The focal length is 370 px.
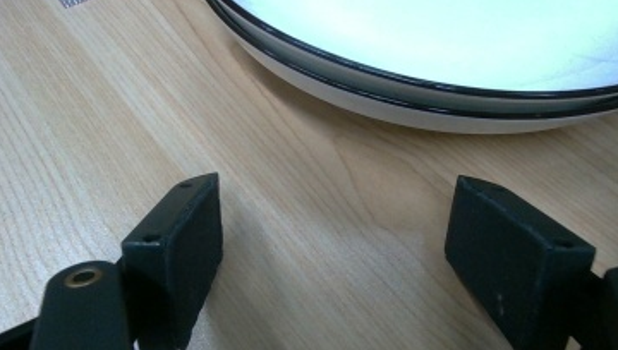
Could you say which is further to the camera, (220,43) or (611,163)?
(220,43)

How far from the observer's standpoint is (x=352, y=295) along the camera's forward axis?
0.10m

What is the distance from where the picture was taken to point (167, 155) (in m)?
0.12

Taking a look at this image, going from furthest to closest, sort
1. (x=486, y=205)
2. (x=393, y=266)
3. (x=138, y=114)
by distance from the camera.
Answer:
(x=138, y=114) → (x=393, y=266) → (x=486, y=205)

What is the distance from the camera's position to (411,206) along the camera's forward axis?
11.3 cm

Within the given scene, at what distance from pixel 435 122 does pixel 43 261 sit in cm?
11.3

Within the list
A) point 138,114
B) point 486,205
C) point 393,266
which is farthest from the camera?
point 138,114

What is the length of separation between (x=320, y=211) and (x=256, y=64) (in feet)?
0.21

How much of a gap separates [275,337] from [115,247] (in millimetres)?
52

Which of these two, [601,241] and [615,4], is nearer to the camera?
[601,241]

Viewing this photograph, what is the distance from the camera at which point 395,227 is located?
0.357ft

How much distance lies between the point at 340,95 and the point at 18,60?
130 mm

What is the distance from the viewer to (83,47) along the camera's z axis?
145 millimetres

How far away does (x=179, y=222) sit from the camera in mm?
69

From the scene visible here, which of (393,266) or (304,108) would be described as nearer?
(393,266)

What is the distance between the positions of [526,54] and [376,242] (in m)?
0.09

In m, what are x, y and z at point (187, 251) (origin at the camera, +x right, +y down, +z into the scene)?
(-0.023, 0.015, 0.071)

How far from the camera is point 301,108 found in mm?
131

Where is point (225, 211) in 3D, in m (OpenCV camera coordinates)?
(-0.025, 0.011, 0.110)

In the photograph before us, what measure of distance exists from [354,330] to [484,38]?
0.365ft

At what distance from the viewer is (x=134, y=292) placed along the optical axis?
65mm

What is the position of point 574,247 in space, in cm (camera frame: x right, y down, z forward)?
(4.3, 1.2, 6.1)

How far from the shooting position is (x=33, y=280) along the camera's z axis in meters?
0.10
